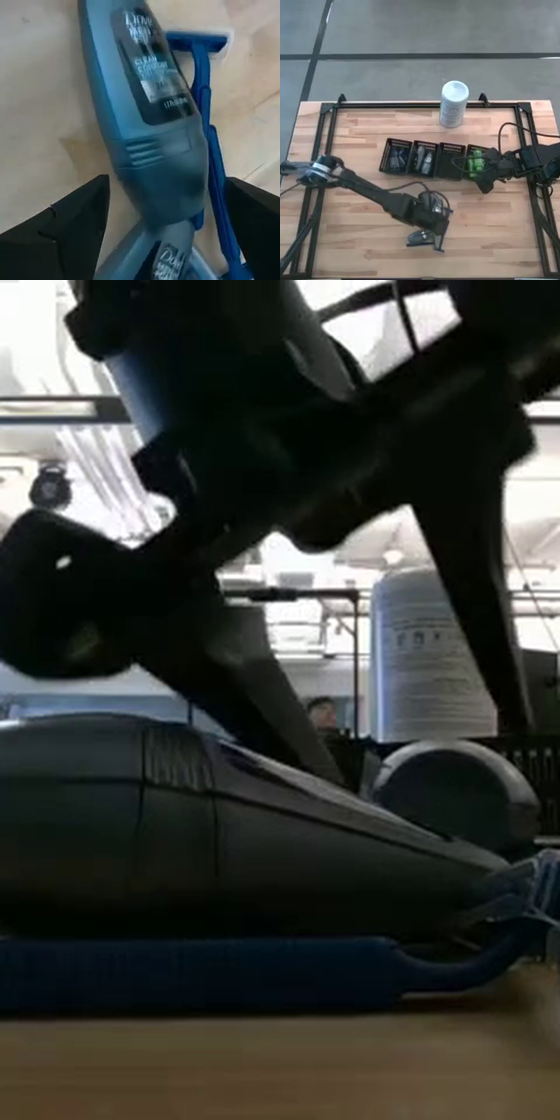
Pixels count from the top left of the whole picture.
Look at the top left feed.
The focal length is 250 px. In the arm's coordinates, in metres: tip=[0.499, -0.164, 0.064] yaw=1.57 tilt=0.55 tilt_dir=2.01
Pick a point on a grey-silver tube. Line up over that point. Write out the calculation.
Grey-silver tube: pixel (146, 117)
Going straight down, the gripper lands at: (167, 186)
Offset right in the picture ≈ -0.009 m
Offset up in the picture ≈ 0.030 m
Picture right, in the arm's axes = (cos(yaw), sin(yaw)) = (cos(1.57), sin(1.57)) = (0.001, 1.000)
Picture up, in the arm's axes = (-sin(yaw), cos(yaw)) = (-1.000, 0.001)
Move = offset right × picture right + offset up × picture up = -0.009 × (0.001, 1.000) + 0.030 × (-1.000, 0.001) = (-0.030, -0.009) m
Target = tip + move = (0.499, -0.164) + (-0.030, -0.009) = (0.469, -0.173) m
Length of the move = √((-0.030)² + (-0.009)²) = 0.031 m
Already lined up (within 0.02 m)? 0.031 ≥ 0.02, so no
